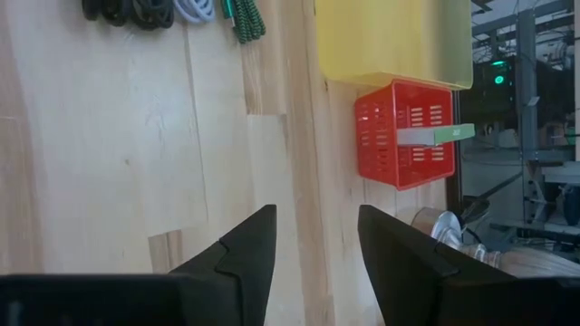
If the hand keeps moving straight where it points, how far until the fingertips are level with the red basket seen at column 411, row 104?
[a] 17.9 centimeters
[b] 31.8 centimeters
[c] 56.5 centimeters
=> b
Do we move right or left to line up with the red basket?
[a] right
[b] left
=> a
